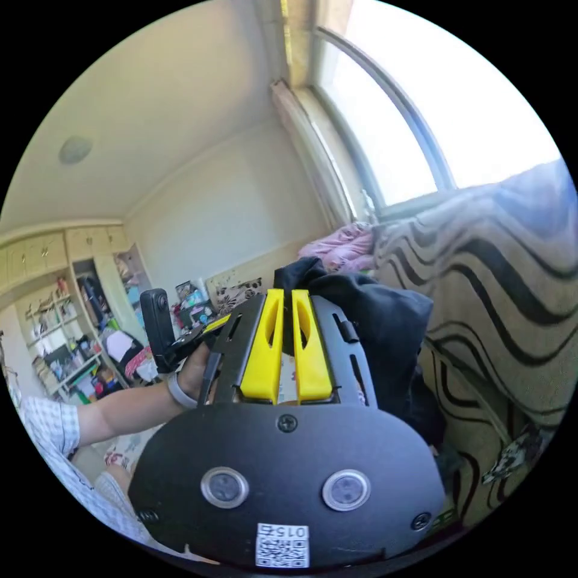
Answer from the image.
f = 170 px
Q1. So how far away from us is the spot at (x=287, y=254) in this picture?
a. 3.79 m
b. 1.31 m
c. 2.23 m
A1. c.

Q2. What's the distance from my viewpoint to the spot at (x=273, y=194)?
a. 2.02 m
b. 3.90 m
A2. a.

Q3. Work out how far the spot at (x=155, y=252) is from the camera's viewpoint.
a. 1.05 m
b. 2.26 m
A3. b.

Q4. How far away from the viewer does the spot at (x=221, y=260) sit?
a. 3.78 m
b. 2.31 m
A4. b.

